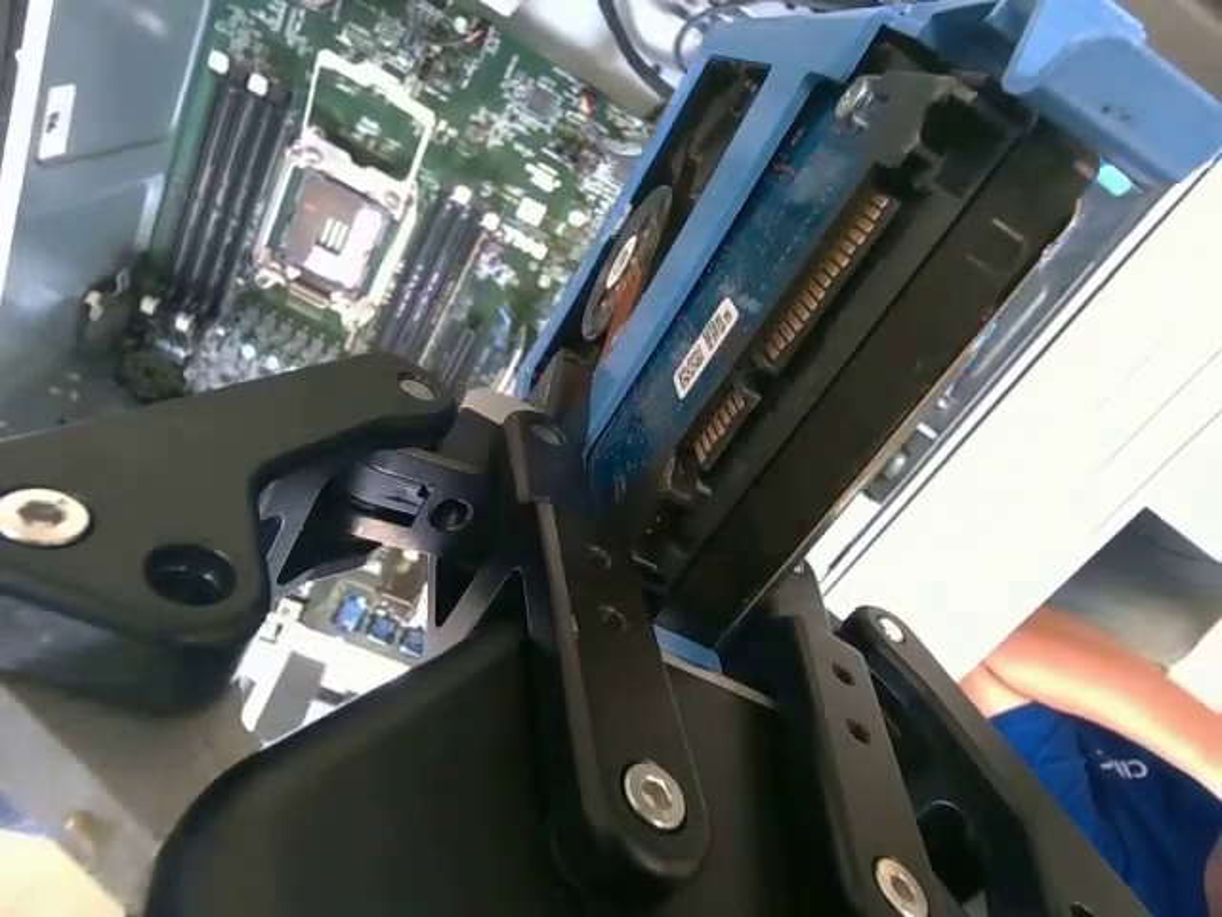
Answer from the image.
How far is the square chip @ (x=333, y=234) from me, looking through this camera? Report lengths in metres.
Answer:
0.448 metres or so.
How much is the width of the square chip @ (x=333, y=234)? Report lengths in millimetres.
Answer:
Approximately 53 millimetres.
